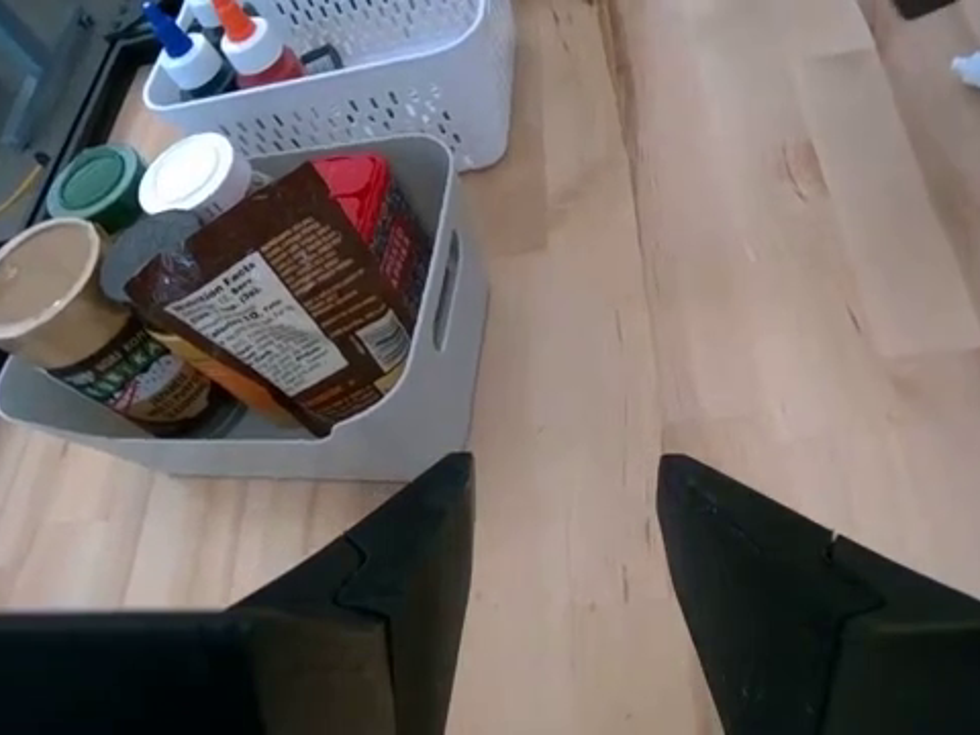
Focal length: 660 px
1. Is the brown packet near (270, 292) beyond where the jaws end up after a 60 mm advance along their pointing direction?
Yep
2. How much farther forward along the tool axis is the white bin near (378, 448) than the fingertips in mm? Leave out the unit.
134
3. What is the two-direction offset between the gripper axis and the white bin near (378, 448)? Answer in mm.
left 61 / down 59
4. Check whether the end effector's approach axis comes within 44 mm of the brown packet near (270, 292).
Nope
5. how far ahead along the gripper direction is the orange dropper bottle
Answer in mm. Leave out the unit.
274
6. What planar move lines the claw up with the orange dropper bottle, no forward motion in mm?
left 136 / up 91
